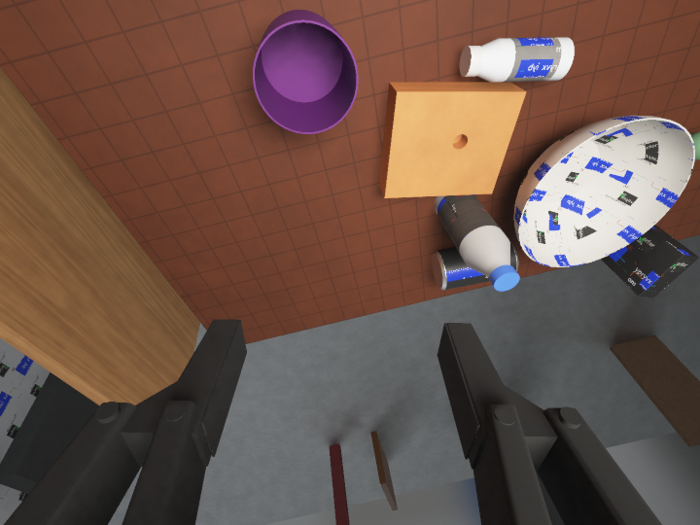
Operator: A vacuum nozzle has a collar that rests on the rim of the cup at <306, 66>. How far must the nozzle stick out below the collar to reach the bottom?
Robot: 84 mm
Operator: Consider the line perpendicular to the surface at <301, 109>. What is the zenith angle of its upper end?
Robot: 88°
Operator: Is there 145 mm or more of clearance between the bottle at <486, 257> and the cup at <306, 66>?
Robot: yes
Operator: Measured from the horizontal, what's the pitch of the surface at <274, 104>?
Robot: 89°
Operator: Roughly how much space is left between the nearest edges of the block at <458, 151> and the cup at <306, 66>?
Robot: 55 mm
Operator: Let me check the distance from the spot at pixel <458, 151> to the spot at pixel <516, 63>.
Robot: 106 mm
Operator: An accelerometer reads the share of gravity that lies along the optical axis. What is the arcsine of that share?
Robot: 48°
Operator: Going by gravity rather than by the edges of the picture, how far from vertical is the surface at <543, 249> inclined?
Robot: 24°
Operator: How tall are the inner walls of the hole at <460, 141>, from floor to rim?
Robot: 18 mm
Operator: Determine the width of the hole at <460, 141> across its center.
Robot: 19 mm
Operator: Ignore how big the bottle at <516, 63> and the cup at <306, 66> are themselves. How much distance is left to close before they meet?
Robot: 131 mm
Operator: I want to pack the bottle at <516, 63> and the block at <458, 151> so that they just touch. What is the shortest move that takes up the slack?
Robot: 6 mm
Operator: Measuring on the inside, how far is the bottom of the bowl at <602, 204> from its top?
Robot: 88 mm
